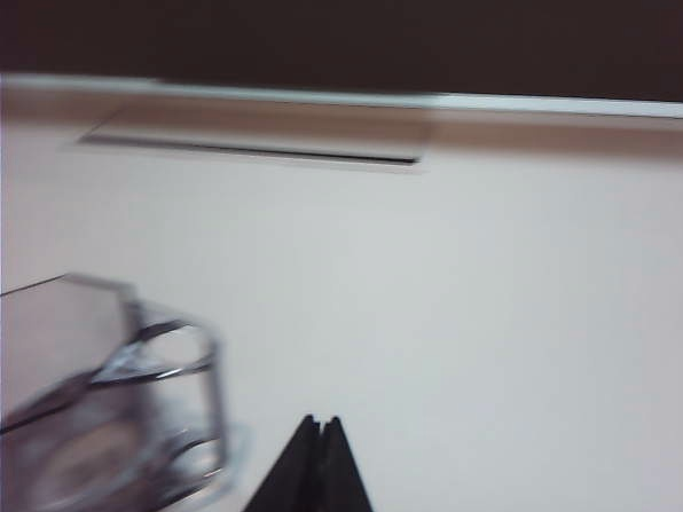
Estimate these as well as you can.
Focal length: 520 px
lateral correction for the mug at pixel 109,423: left
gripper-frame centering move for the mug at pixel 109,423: left 13 cm and down 14 cm
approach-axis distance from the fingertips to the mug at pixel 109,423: 11 cm
